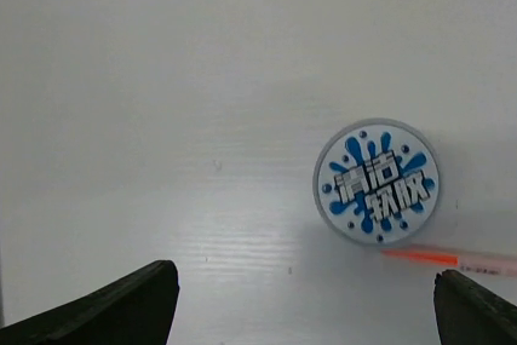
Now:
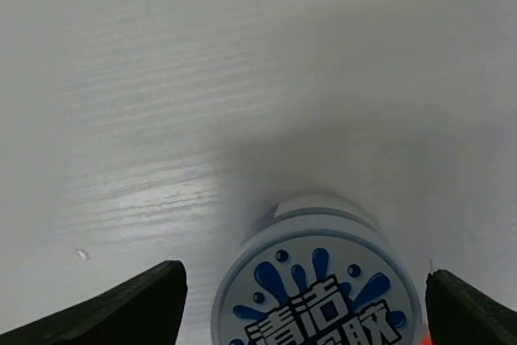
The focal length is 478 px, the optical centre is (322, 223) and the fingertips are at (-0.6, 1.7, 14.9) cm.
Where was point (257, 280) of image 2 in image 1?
[346, 147]
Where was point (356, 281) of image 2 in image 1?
[405, 155]
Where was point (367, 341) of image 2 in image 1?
[408, 196]
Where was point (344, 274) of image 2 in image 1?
[399, 150]
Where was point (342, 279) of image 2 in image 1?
[397, 153]
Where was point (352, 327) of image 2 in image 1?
[400, 185]
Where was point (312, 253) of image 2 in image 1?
[381, 134]
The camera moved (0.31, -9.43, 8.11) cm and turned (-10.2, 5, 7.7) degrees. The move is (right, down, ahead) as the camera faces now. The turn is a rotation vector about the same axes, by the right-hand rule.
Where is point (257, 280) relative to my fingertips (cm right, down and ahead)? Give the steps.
Same point in image 1: (346, 147)
Lens distortion: small
Corrected for the turn = (346, 147) rotated by (10.2, -5, -7.7) degrees = (288, 57)
Parallax in y = 57 - 280 = -223 px
Pixels from centre = 57 - 223 = -166 px
Depth = (focal length * move down - pixels from centre * move ahead) / parallax = (478 * (-9.43) - (-166) * 8.11) / (-223) = (-4507.54 - (-1346.26)) / (-223) = -3161.28 / (-223) = 14.2 cm
Right of the camera = (x - centre x) * depth / focal length = (257 - 322) * 14.2 / 478 = -1.9 cm
Down from the camera = (y - centre y) * depth / focal length = (280 - 223) * 14.2 / 478 = 1.7 cm
Offset = (right, down, depth) - fingertips = (-1.9, 1.7, 14.2) - (-0.6, 1.7, 14.9) = (-1.3, 0.0, -0.7) cm
Would closing now pinch that exact spot? yes
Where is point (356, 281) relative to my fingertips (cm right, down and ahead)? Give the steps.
Same point in image 1: (405, 155)
Lens distortion: small
Corrected for the turn = (405, 155) rotated by (10.2, -5, -7.7) degrees = (349, 58)
Parallax in y = 58 - 281 = -223 px
Pixels from centre = 58 - 223 = -165 px
Depth = (focal length * move down - pixels from centre * move ahead) / parallax = (478 * (-9.43) - (-165) * 8.11) / (-223) = (-4507.54 - (-1338.15)) / (-223) = -3169.39 / (-223) = 14.2 cm
Right of the camera = (x - centre x) * depth / focal length = (356 - 322) * 14.2 / 478 = 1.0 cm
Down from the camera = (y - centre y) * depth / focal length = (281 - 223) * 14.2 / 478 = 1.7 cm
Offset = (right, down, depth) - fingertips = (1.0, 1.7, 14.2) - (-0.6, 1.7, 14.9) = (1.6, 0.0, -0.7) cm
Would closing now pinch that exact spot? yes
